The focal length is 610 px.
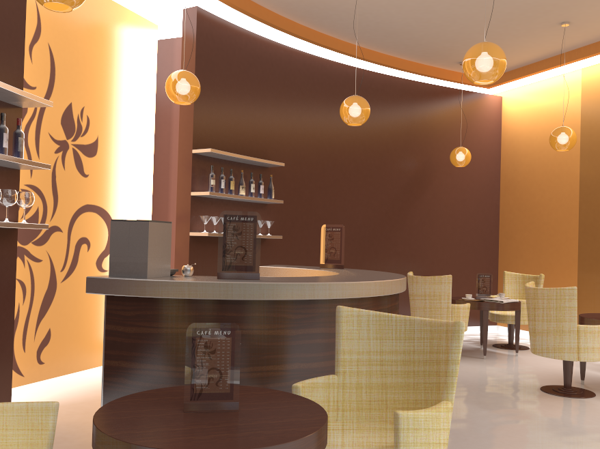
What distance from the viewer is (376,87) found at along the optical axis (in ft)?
28.4

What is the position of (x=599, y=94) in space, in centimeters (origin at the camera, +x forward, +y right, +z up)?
(820, 403, 175)

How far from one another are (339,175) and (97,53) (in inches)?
138

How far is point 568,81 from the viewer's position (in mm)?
8666

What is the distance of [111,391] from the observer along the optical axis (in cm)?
349

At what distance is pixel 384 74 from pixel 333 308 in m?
5.80

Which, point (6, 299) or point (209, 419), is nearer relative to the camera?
point (209, 419)

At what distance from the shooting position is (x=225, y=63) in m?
6.79

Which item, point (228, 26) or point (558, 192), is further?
point (558, 192)

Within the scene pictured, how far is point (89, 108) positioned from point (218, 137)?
139 centimetres

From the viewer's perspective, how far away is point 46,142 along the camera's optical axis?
553 centimetres

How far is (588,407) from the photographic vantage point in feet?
16.9

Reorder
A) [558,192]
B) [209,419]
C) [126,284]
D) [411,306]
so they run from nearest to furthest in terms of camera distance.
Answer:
[209,419]
[126,284]
[411,306]
[558,192]

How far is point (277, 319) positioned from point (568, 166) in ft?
21.6

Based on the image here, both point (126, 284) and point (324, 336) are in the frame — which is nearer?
point (126, 284)

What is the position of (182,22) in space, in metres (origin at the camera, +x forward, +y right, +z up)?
(7.13, -1.38, 2.37)

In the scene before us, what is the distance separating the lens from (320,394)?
2.93m

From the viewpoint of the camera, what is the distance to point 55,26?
5620 millimetres

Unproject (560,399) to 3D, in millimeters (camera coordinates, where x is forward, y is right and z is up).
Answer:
(5413, 2329, -1566)

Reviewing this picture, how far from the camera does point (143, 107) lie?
6.80 m

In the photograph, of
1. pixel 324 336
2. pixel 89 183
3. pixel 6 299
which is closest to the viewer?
pixel 324 336

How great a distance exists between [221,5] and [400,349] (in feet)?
16.0

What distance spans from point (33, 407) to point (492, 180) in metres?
8.58
